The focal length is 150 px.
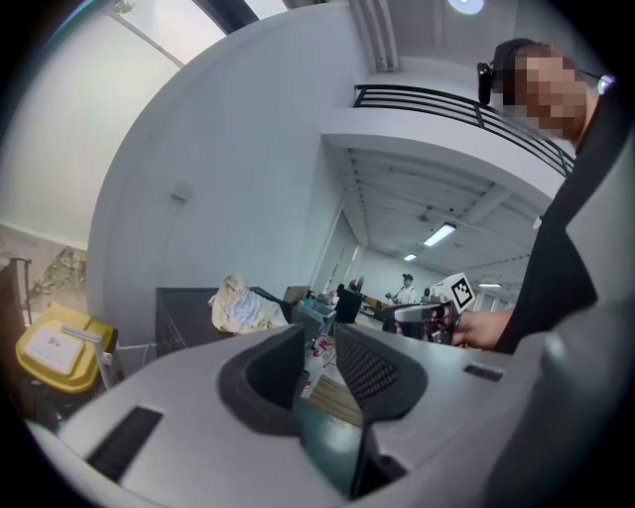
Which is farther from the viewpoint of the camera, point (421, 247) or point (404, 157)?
point (421, 247)

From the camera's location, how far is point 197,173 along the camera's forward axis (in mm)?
591

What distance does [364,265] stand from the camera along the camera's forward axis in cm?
522.1

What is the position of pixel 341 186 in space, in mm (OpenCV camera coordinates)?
(385, -1090, 2290)

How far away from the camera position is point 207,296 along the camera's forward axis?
54.7 centimetres

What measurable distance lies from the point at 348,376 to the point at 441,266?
6.331 m

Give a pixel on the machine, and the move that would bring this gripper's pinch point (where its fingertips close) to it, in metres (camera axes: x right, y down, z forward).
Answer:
(190, 313), offset (-0.438, 0.149, 0.280)

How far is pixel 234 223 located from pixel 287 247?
2.207 ft

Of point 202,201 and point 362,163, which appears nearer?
point 202,201

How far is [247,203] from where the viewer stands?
36.97 inches

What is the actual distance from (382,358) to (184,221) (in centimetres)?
93.7

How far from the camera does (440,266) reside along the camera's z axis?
15.025ft

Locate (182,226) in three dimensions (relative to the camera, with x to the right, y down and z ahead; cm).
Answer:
(-70.5, -13.6, 61.1)

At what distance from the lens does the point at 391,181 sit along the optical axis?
6.627 ft

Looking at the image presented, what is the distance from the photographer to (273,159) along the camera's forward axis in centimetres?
98.1

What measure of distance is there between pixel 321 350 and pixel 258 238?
1117 mm

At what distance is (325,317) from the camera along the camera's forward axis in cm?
177.2

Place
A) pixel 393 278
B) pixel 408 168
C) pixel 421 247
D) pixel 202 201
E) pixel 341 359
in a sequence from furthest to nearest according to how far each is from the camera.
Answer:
pixel 393 278 → pixel 421 247 → pixel 408 168 → pixel 202 201 → pixel 341 359
